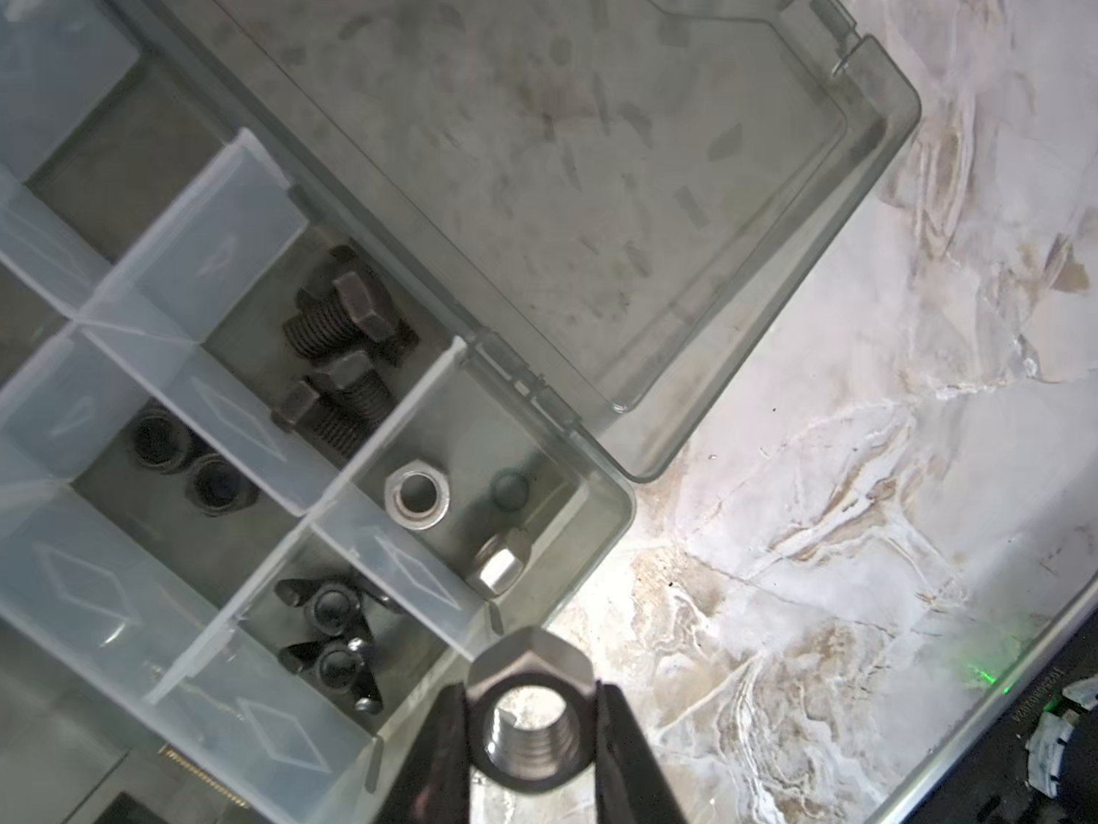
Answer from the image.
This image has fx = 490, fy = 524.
the shiny silver hex nut @ x=529, y=759 est. width:
0.9 in.
lens-to-shiny silver hex nut @ x=529, y=759 distance:
3.6 in.
